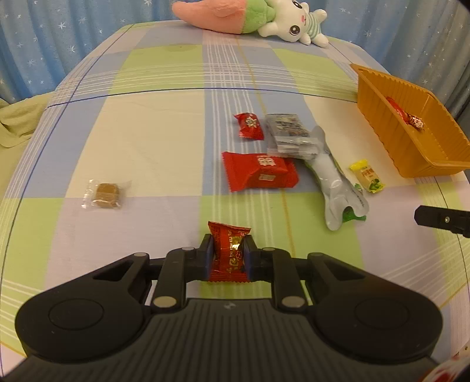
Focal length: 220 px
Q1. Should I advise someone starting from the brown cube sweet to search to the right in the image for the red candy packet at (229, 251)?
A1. yes

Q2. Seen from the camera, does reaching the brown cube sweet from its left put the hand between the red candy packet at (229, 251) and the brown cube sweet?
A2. no

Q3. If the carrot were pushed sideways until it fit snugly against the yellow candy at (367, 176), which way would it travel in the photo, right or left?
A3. right

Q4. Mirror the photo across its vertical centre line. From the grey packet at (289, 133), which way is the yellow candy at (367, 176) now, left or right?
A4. left

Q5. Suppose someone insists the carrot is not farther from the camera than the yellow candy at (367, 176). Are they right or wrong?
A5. wrong

